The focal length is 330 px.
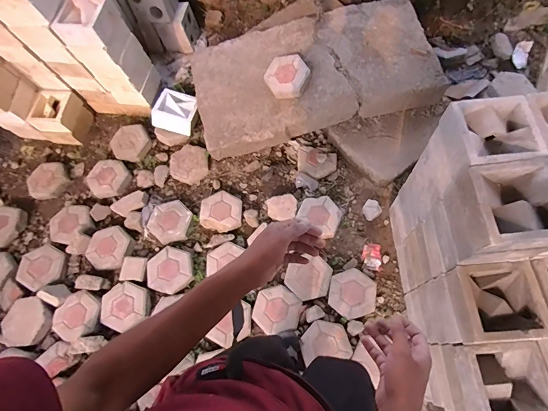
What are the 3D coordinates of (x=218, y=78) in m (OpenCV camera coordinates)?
(-0.287, -0.662, 1.754)

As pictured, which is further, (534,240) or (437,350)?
(437,350)

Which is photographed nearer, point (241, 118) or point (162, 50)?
point (241, 118)

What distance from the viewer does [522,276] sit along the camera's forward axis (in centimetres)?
89.7

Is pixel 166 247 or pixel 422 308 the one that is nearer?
pixel 422 308

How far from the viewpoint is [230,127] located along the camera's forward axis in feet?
5.438

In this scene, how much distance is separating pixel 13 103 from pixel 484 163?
2.083 meters

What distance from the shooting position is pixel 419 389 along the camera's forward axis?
0.422 meters

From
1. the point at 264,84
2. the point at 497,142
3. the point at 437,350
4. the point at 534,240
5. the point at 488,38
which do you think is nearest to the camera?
the point at 534,240

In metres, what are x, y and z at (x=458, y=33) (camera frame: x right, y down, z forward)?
(1.095, -1.020, 1.926)

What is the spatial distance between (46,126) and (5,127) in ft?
0.705

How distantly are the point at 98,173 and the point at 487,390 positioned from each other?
1.833 m

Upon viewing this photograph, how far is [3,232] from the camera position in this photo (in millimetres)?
1702

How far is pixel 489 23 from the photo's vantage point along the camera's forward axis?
6.289 feet

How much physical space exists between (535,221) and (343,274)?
2.794ft

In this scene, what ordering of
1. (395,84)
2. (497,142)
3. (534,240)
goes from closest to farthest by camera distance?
(534,240), (497,142), (395,84)

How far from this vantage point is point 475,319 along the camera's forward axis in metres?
0.865

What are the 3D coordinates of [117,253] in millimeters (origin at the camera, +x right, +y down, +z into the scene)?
(-723, 222, 1591)

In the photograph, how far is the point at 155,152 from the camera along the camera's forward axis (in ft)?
6.029

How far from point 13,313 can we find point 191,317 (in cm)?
152.7

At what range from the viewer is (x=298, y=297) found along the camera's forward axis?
1.479 metres

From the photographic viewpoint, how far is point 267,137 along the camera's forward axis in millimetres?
1665

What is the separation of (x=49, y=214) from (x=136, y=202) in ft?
1.601
